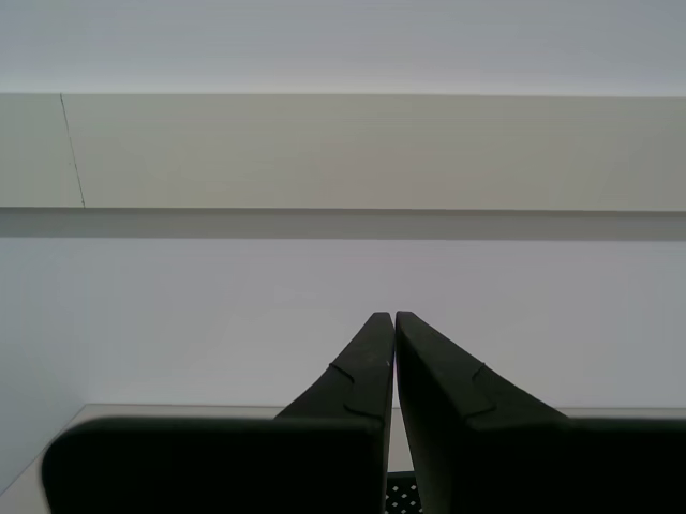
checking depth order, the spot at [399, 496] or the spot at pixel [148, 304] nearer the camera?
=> In this photo, of the spot at [399, 496] and the spot at pixel [148, 304], the one closer to the camera is the spot at [399, 496].
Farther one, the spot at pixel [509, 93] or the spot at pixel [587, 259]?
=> Of the spot at pixel [509, 93] and the spot at pixel [587, 259], the more remote from the camera is the spot at pixel [587, 259].
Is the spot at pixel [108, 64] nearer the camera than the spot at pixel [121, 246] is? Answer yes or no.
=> Yes.
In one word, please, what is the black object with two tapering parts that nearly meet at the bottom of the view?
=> Gripper
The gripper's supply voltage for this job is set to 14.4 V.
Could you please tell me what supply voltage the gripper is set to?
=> The gripper's supply voltage is set to 14.4 V.
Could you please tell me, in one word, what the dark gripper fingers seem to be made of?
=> Plastic
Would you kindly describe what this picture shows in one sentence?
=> A black two-fingered gripper points toward a plain, pale scene with wide horizontal bands, one of which has a thin dark line on its left side, and a small patch of black with white dots shows at the bottom.
